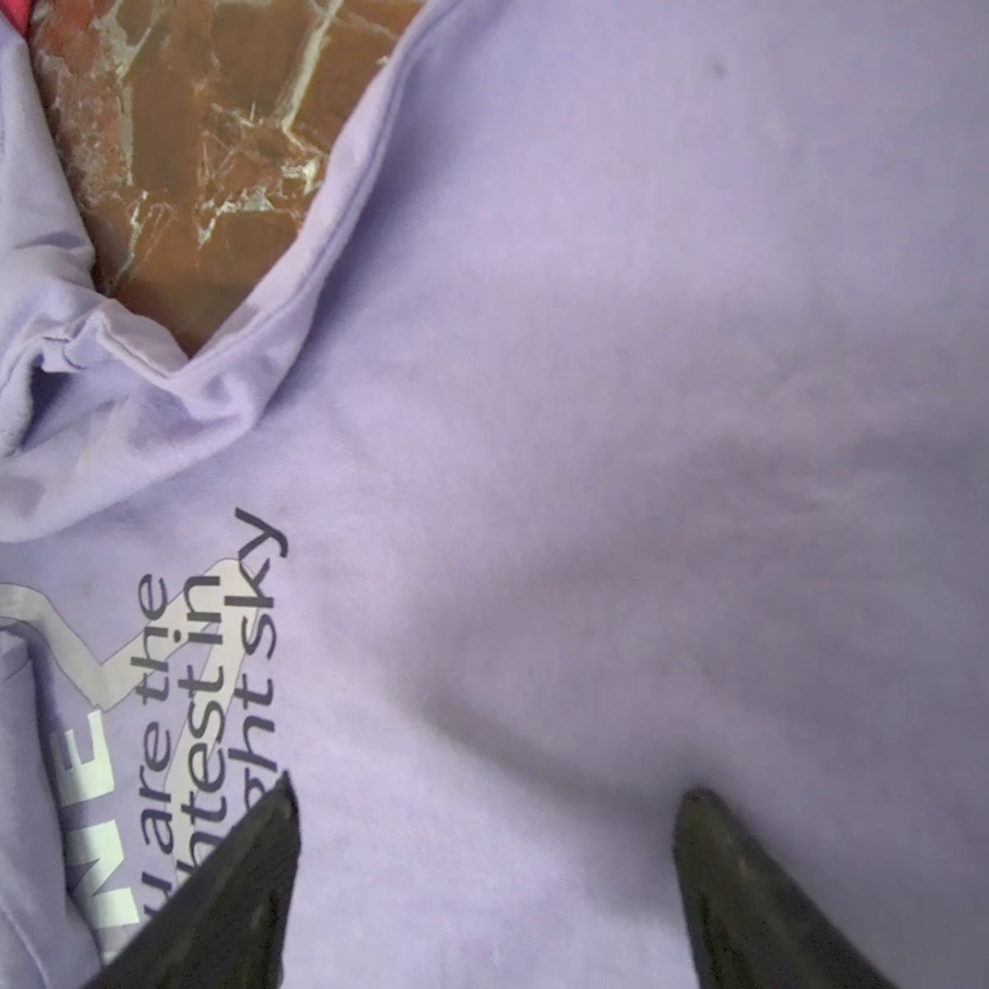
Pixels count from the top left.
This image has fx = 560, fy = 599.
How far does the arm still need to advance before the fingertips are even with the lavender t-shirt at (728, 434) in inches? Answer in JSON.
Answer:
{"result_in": 1.0}
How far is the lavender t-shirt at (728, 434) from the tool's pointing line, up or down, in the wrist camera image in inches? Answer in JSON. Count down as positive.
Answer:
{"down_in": -2.1}
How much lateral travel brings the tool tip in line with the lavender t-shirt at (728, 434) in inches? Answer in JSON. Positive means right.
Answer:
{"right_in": 1.7}
